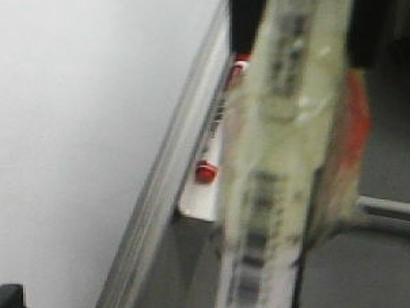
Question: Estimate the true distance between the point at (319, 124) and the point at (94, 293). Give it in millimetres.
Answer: Approximately 217 mm.

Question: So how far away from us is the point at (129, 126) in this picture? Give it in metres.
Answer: 0.332 m.

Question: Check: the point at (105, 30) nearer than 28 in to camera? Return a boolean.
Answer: True

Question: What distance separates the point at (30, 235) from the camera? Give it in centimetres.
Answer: The depth is 28.5 cm.

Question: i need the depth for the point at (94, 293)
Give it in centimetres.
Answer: I'd estimate 30.3 cm.

